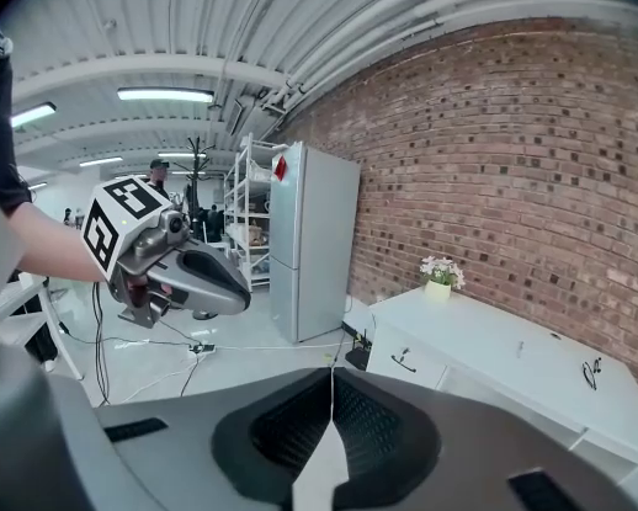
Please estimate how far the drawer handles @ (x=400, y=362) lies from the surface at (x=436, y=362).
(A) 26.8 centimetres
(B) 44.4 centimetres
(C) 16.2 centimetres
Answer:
(C) 16.2 centimetres
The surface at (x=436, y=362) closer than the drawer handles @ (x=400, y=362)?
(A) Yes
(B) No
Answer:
(A) Yes
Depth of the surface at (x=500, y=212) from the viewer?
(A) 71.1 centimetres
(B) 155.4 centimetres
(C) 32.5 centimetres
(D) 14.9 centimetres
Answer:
(A) 71.1 centimetres
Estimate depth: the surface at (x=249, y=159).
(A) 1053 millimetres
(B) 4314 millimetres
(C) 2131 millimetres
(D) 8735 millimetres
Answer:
(C) 2131 millimetres
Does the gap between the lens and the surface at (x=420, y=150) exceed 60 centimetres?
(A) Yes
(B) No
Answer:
(A) Yes
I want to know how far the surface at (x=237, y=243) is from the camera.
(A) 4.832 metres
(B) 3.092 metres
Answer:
(B) 3.092 metres
